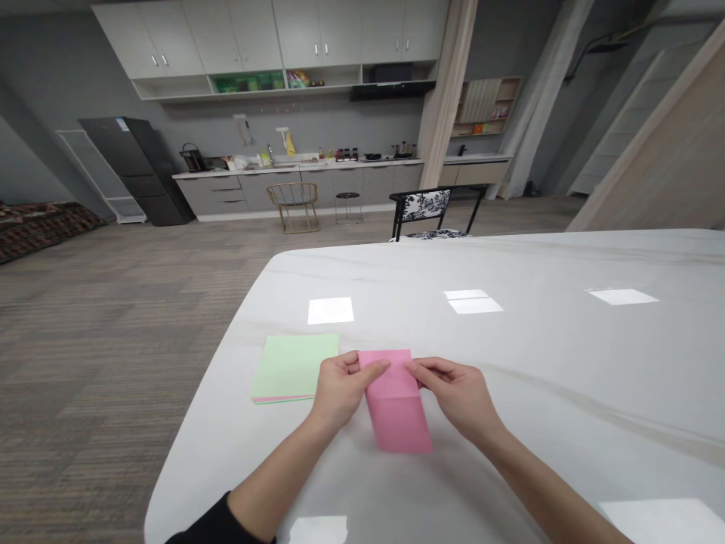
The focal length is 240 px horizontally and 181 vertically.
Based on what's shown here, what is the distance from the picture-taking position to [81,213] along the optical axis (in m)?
3.335

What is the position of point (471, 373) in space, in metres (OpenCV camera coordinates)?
(0.127, 0.160, 0.299)

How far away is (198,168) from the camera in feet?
10.779

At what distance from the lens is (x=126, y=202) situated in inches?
130.09

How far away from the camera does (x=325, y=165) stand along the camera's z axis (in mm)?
3371

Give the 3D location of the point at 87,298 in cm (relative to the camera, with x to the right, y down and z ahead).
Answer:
(-232.2, 29.6, 176.0)

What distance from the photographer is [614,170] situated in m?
2.221

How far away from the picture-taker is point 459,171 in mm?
3773

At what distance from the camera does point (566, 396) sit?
397 millimetres

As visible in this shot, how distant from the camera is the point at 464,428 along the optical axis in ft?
0.879

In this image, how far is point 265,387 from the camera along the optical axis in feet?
1.241

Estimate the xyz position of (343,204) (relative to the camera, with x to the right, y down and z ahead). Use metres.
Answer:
(-0.284, -1.232, 3.327)
